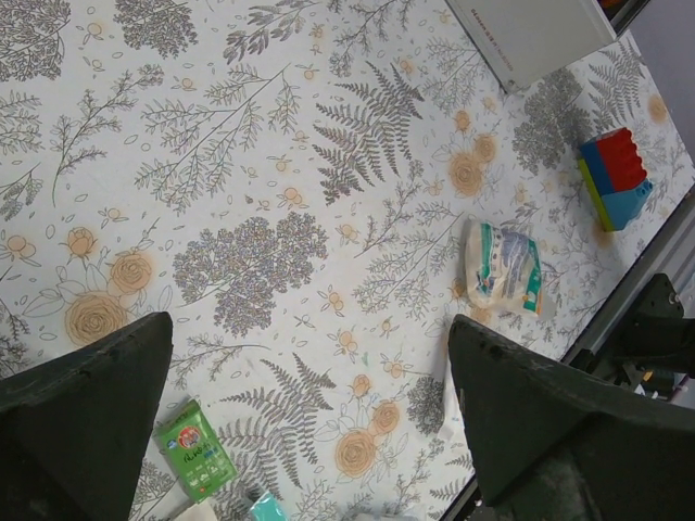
Prompt: How far is the point at (74,373) from where the picture was taken (meters)?
Response: The point at (74,373) sits about 0.089 metres away.

Prompt: What's the depth of the point at (492,371) in this frame (meters)?
Response: Estimated at 0.113 metres.

Prompt: Guess how far the point at (209,455) is from the lens. In meters, please.
Response: It's about 0.325 metres away.

Prompt: Where along the depth axis is the point at (100,213), counting from the camera (meters)?
Response: Approximately 0.318 metres.

Prompt: Say which is nearer to the lens: the point at (652,71) or the point at (212,376).
Response: That's the point at (212,376).

Prompt: What depth does the camera see the point at (457,411) at (meters)?
Response: About 0.427 metres from the camera.

Prompt: Measure the straight-line distance from the point at (212,376) to the point at (652,71). In meters, please.
Response: I get 0.701 metres.

